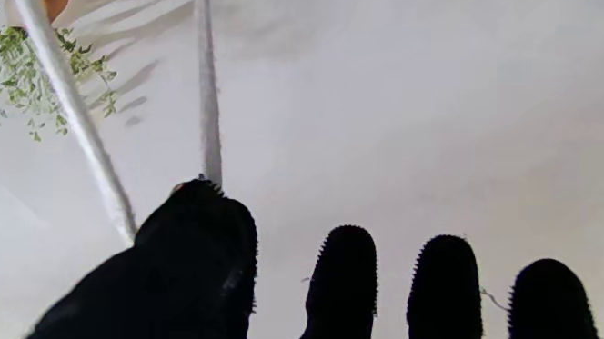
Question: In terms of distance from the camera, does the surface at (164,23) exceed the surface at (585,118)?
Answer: yes

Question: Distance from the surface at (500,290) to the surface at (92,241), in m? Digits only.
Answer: 0.389

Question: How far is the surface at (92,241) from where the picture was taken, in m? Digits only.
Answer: 0.497

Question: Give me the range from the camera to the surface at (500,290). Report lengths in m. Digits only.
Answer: 0.420

